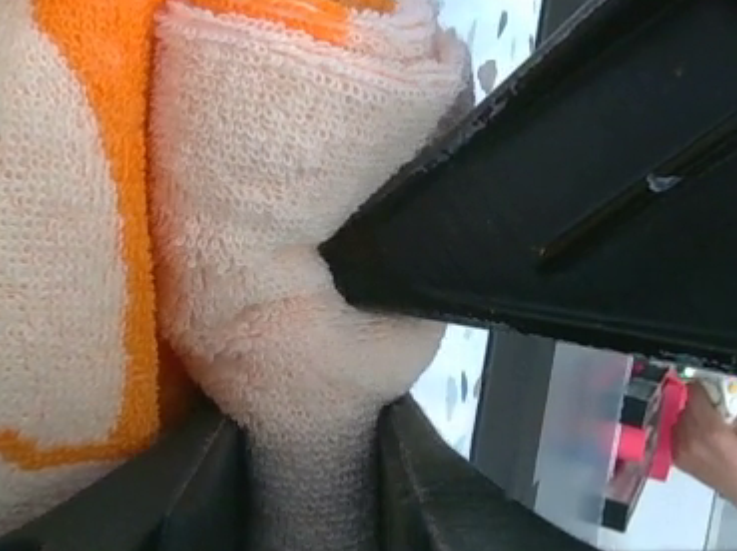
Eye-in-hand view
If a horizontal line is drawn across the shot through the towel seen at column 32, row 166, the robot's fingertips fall below it.
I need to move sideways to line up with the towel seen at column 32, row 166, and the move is 3.1 cm left.
